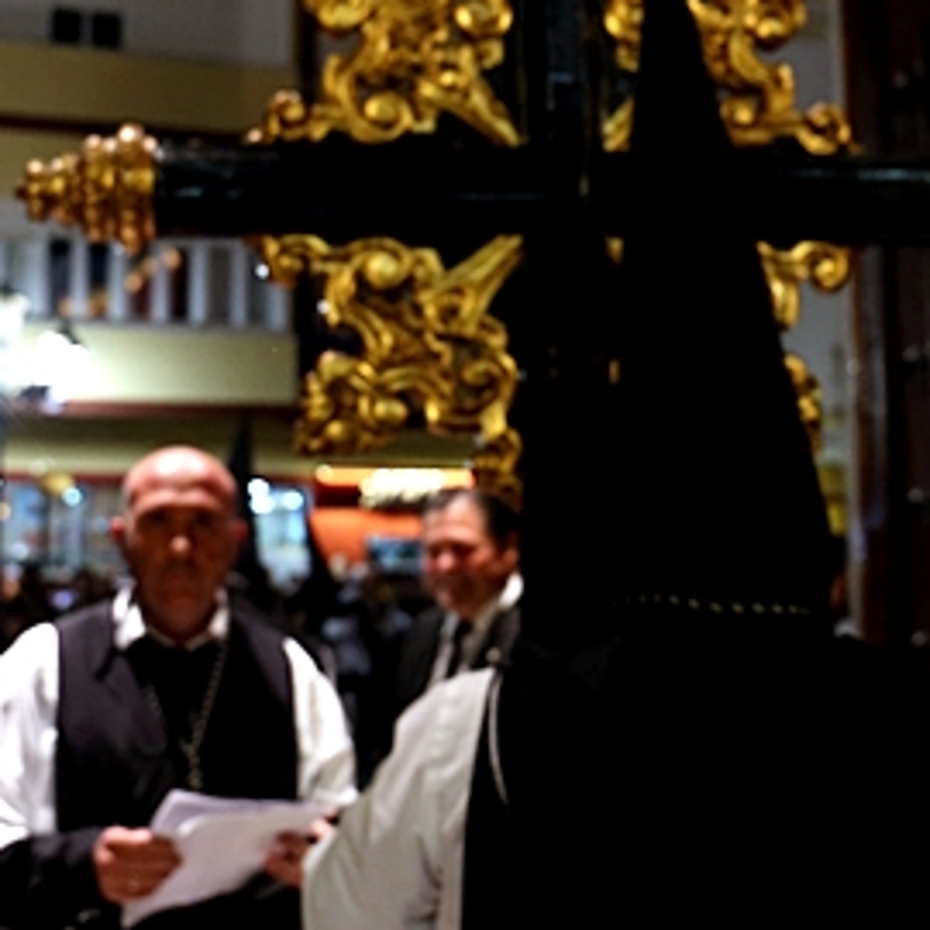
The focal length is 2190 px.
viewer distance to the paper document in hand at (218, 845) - 2.5 meters.
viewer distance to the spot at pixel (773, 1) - 2.3 meters.
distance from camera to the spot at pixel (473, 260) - 2.2 meters.
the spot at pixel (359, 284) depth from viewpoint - 2.2 meters.
